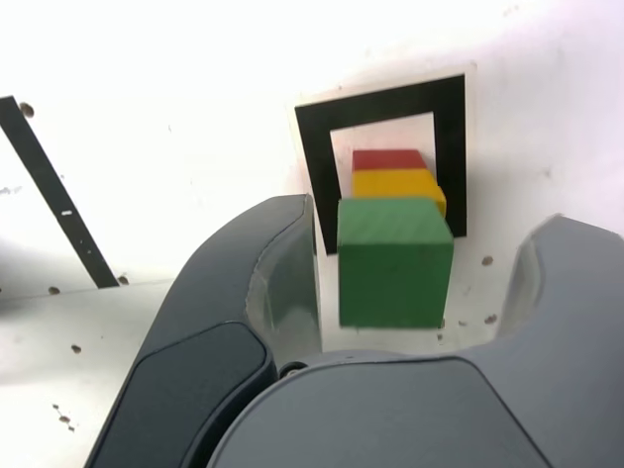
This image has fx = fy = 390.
Is the surface at column 447, row 15 more distant from the camera than 0.3 m?
no
Estimate depth: the surface at column 67, row 197. Answer in metres.
0.270
Is the separation between the surface at column 361, row 81 and the camera under 0.09 m?
no
Depth estimate for the surface at column 98, row 109, please. Answer in metres.
0.238
What's the depth of the surface at column 260, row 164 in this frame in metres?
0.249
What's the spatial distance between the surface at column 447, row 15 and the surface at column 98, row 109 in metres?
0.211
Depth to the surface at column 20, row 137, please. Answer in metres.
0.250
